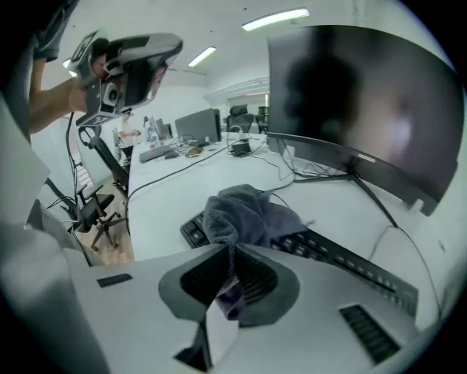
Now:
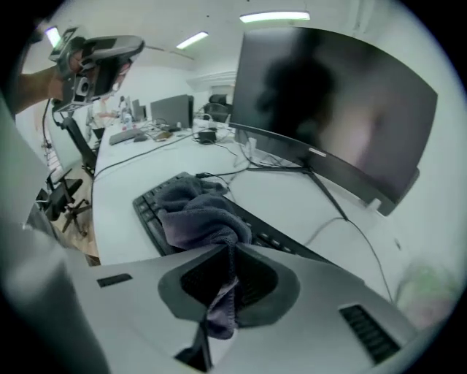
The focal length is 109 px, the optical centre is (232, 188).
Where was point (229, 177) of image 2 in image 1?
[280, 193]
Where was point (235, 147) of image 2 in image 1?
[272, 157]
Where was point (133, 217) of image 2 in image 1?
[182, 245]
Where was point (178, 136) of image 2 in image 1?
[210, 151]
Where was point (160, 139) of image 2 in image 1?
[193, 154]
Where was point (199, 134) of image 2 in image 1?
[232, 146]
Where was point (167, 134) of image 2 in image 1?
[198, 149]
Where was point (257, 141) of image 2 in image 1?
[295, 149]
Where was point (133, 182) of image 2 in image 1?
[174, 202]
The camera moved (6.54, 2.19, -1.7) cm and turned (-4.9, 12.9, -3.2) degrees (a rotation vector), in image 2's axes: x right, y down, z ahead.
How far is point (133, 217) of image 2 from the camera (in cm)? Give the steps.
Same point in image 1: (182, 245)
Lens distortion: too large to triangulate
Estimated depth ≈ 16.3 cm
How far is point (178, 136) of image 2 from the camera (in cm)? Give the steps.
Same point in image 1: (210, 151)
Lens distortion: too large to triangulate
Estimated depth ≈ 58.1 cm
